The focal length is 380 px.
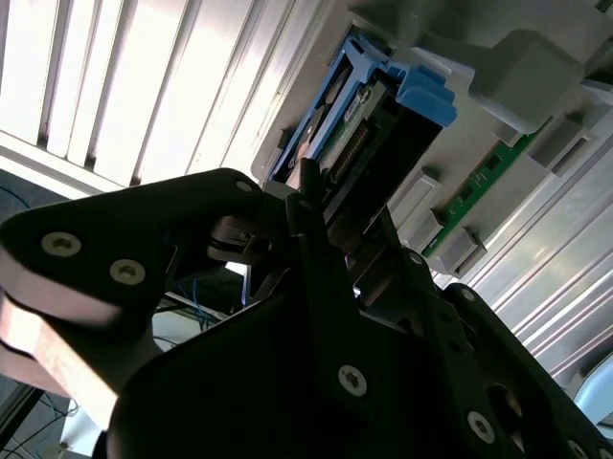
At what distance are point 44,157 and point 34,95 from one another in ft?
0.17

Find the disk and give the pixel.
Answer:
(358,134)

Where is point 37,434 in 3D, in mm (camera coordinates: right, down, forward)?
(-1383, 1073, 1940)

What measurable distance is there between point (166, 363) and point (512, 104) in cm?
14.3

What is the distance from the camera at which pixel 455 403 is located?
0.228ft

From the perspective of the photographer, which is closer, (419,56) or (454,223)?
(419,56)

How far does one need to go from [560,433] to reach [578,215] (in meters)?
0.30

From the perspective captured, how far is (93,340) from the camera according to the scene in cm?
6.8

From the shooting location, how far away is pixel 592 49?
0.820 ft

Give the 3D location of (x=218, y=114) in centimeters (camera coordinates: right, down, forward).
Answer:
(-6.7, -8.8, 29.3)

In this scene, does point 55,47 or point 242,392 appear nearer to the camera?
point 242,392

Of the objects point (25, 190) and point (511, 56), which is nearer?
point (511, 56)

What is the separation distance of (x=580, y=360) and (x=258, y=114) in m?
0.42

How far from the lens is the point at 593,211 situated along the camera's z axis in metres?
0.32

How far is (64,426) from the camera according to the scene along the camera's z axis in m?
1.85

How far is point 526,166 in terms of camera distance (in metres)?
0.29

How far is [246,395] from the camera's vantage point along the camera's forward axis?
0.205ft

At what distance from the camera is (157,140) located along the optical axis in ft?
1.00
